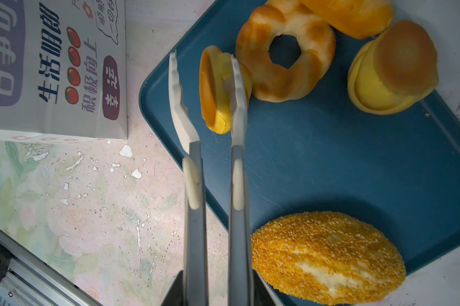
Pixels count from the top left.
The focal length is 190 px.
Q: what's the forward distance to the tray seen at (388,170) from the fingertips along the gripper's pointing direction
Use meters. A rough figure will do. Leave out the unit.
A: 0.13
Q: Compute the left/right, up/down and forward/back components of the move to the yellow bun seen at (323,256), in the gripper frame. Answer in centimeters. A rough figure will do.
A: 11 to the right, 7 down and 7 forward
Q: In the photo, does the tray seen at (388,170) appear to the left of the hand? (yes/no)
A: No.
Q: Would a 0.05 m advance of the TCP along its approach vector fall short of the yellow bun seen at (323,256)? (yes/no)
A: Yes.
